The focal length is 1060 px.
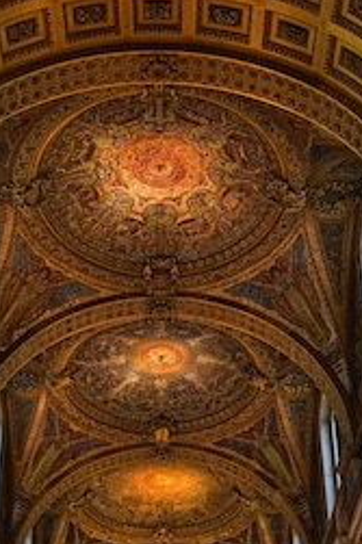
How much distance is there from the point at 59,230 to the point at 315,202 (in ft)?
17.9

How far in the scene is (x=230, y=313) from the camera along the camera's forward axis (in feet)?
79.2

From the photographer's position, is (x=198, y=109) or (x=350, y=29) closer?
(x=350, y=29)

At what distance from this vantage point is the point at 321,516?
27362 mm

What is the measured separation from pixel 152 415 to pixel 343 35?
49.6 feet

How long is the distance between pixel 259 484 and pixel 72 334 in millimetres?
8363

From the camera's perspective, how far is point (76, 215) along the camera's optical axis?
74.7 ft

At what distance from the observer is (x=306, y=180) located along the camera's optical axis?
2156 centimetres

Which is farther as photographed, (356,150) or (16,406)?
(16,406)

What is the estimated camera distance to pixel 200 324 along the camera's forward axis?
2562cm

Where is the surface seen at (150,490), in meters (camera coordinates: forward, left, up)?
(32.95, 0.96, -6.94)

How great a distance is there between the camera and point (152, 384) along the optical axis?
28409 mm

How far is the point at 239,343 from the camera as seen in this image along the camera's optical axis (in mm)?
26673

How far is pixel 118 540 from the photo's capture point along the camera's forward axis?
3449cm

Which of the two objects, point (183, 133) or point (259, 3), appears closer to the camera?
point (259, 3)

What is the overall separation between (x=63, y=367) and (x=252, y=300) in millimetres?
5833

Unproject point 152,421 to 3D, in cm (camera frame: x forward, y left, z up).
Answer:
(2956, 80, -423)

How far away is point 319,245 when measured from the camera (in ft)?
73.8

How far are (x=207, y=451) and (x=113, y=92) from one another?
13124mm

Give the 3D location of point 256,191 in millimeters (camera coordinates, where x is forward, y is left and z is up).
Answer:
(22257, -1574, 1638)

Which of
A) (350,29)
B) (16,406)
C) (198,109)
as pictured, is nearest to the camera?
(350,29)

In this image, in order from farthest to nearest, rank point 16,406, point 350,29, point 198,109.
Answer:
1. point 16,406
2. point 198,109
3. point 350,29

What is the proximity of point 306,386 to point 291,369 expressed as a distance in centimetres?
78
